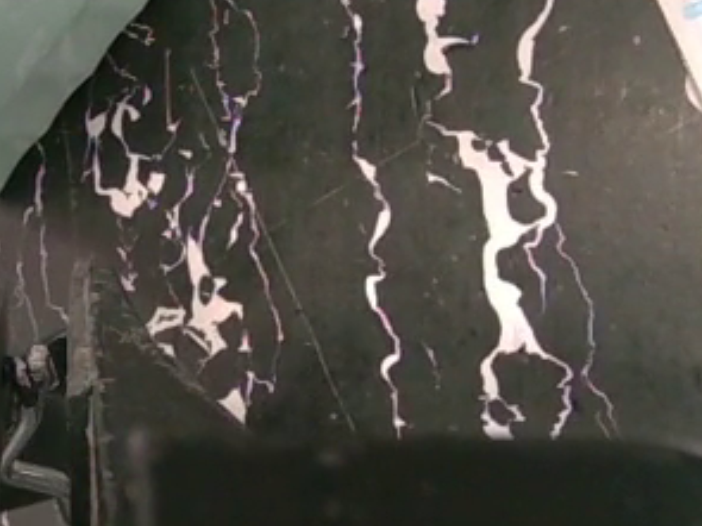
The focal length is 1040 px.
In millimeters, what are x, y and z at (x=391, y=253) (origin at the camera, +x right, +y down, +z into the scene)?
(10, -3, 318)

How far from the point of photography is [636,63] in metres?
0.288

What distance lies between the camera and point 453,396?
1.022 ft

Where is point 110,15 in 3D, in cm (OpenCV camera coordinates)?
(-7.9, -8.2, 33.1)

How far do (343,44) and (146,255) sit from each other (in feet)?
0.328

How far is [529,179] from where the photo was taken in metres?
0.300

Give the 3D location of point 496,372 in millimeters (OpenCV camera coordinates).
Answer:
(37, 29, 306)

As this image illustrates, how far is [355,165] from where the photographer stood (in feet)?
1.054

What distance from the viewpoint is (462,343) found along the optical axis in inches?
12.21

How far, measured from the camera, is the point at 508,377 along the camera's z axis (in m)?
0.305

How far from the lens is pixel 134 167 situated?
356mm

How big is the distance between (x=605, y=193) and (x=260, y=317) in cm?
11.0

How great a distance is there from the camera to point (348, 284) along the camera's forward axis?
32.4 cm

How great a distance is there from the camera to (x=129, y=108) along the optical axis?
356mm

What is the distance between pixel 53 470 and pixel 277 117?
131 millimetres
